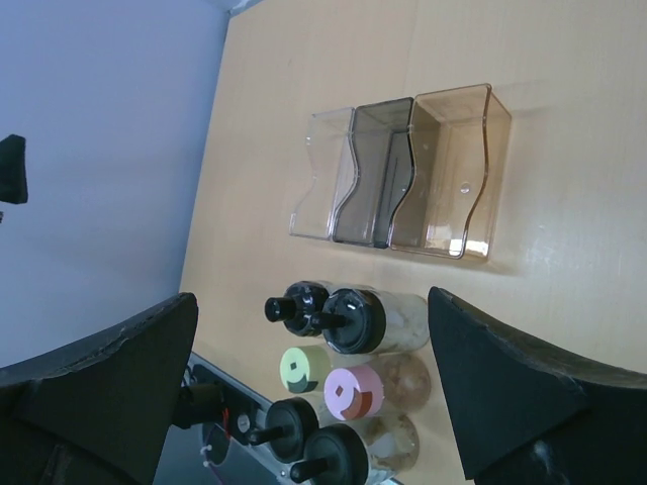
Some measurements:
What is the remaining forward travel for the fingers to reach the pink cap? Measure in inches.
1.9
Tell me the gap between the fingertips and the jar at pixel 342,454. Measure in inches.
10.2
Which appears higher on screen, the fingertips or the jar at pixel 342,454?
the fingertips
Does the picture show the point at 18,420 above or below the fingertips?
below
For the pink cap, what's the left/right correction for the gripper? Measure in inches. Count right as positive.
+1.2
